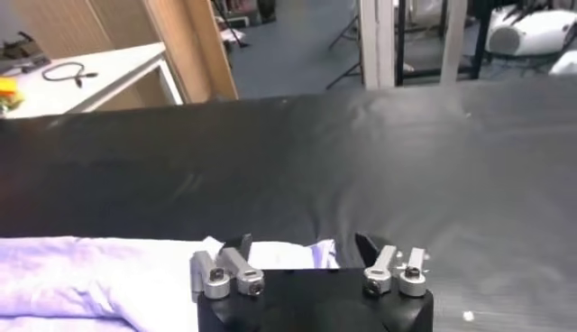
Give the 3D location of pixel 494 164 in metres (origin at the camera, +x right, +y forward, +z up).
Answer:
(0.220, 0.317, 0.007)

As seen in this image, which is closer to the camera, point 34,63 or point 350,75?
point 34,63

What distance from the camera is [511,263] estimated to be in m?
0.232

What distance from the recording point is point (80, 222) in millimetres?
379

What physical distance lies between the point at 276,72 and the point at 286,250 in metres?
2.906

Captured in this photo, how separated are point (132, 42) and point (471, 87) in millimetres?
2143

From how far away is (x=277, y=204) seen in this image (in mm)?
335

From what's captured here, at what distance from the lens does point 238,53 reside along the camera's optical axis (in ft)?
12.279

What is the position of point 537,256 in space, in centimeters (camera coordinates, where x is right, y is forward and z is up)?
(19.6, 23.2, -6.8)

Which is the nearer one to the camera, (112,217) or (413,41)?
(112,217)

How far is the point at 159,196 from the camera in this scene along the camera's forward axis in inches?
15.27

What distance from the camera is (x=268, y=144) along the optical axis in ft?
1.420

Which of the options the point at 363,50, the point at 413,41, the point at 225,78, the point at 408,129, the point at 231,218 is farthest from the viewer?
the point at 413,41

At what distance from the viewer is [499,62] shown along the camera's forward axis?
2171 mm

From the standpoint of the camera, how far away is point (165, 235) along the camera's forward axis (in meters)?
0.330

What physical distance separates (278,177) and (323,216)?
89 millimetres

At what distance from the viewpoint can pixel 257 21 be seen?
4.799 m

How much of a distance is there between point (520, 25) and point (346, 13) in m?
2.567

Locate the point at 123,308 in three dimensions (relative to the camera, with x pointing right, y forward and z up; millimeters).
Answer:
(-140, 248, -116)

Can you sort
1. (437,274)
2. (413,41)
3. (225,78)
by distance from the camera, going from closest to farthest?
1. (437,274)
2. (225,78)
3. (413,41)

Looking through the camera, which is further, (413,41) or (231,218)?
(413,41)

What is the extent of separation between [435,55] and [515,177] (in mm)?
2565

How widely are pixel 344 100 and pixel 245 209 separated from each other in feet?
0.856
